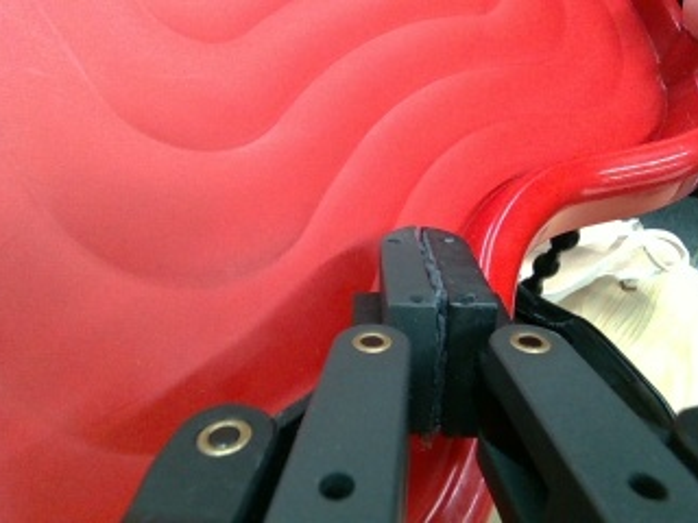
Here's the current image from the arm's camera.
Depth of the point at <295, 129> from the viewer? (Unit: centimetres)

11.8 centimetres

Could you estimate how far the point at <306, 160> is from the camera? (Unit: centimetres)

11.8 centimetres

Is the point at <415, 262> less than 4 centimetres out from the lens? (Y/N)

N

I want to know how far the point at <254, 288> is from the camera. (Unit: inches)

4.3 inches

